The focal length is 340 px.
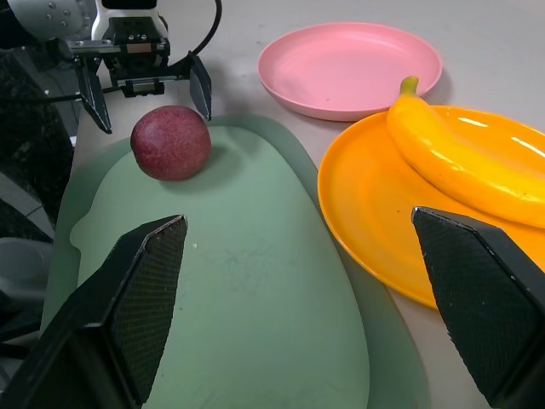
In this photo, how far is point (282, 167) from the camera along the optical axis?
0.289 meters

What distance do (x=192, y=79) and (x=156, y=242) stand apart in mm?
256

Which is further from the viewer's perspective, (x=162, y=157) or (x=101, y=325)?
(x=162, y=157)

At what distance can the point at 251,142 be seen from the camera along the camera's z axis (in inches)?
12.32

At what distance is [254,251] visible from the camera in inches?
9.34

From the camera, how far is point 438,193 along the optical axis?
257 mm

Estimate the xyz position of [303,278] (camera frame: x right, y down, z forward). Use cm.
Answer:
(2.3, 4.8, 22.0)

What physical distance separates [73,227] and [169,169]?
0.091 m

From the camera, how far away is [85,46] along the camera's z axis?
0.261 m

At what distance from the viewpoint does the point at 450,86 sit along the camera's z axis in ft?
1.154

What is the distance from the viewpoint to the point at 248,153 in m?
0.303

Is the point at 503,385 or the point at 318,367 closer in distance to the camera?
the point at 503,385

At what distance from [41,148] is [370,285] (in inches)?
28.17

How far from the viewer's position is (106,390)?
0.060m

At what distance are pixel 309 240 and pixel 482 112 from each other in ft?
0.625

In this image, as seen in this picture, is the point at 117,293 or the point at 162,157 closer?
the point at 117,293

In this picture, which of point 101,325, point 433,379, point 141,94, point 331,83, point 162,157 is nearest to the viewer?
point 101,325

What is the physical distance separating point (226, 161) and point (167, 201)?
6.3 centimetres

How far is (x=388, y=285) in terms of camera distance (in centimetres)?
19.8

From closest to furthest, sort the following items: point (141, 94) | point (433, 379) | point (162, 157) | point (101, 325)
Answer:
1. point (101, 325)
2. point (433, 379)
3. point (162, 157)
4. point (141, 94)

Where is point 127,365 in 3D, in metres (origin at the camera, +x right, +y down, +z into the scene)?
(-0.026, 0.030, 0.062)

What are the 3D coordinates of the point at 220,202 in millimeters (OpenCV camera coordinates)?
(-38, -1, 270)

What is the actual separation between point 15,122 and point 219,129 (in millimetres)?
511
